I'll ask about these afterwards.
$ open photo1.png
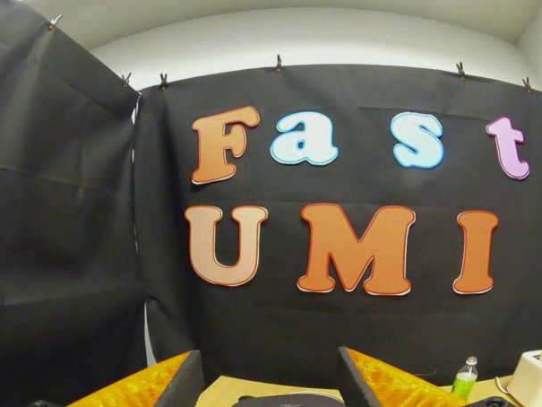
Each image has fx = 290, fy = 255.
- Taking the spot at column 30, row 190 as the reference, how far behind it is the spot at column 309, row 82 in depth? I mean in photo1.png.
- 43.5 cm more distance.
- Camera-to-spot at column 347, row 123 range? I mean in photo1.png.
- The depth is 95.0 cm.
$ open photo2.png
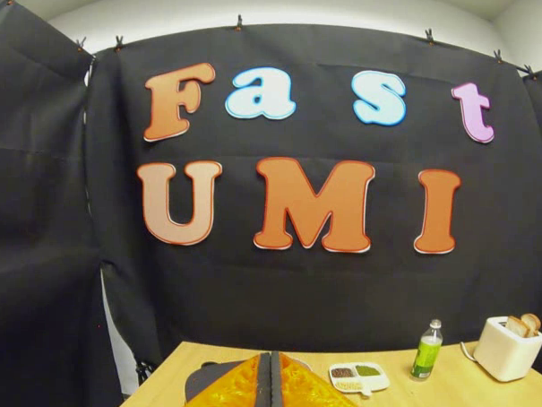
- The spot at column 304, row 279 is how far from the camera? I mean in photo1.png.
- 86.6 cm from the camera.
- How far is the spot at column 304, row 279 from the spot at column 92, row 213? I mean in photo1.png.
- It comes to 74.5 cm.
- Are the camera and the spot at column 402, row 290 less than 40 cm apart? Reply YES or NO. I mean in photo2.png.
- NO.
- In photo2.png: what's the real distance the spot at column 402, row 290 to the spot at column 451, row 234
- About 27.3 cm, straight-line.
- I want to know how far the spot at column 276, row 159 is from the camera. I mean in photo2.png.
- 87.7 cm, roughly.
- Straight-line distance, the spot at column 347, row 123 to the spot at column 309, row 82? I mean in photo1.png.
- Close to 25.8 cm.
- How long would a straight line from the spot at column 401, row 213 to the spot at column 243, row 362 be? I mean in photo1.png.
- roughly 79.5 cm
